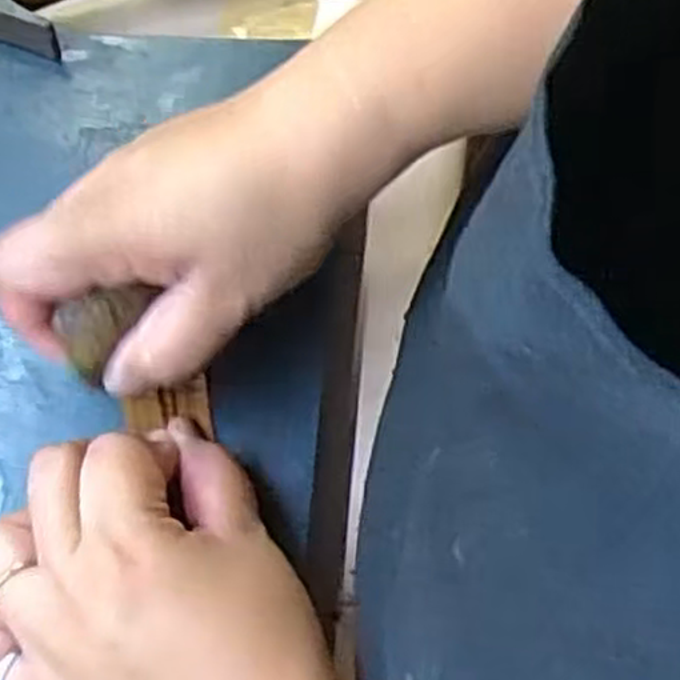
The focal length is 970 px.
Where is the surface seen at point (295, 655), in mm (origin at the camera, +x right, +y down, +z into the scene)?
(-13, 94, 290)

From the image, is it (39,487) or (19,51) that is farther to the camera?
(19,51)

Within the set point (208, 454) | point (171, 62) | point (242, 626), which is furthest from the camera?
point (171, 62)

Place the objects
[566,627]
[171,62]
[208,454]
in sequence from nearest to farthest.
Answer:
[566,627], [208,454], [171,62]

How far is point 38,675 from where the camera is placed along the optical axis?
0.299 m

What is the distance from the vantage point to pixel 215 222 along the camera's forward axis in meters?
0.303

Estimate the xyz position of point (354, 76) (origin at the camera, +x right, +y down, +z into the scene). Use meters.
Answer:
(0.004, -0.083, 0.306)

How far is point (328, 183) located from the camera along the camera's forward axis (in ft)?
1.016

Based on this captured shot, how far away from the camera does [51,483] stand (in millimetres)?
301

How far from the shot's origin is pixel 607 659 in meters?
0.153

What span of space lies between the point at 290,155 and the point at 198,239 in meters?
0.039

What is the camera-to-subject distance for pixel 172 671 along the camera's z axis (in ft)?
0.912

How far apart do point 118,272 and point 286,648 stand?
12.7 cm

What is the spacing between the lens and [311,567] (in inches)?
14.02

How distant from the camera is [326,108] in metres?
0.306

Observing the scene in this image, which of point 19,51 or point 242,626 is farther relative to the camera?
point 19,51

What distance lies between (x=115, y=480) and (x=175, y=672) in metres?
0.059

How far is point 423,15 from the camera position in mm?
303

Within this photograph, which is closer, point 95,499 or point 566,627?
point 566,627

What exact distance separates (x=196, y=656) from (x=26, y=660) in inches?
2.48

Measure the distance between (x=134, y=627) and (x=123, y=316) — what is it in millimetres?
100

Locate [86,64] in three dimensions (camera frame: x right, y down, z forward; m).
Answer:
(-0.109, -0.118, 0.408)

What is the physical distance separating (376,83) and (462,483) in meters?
0.148
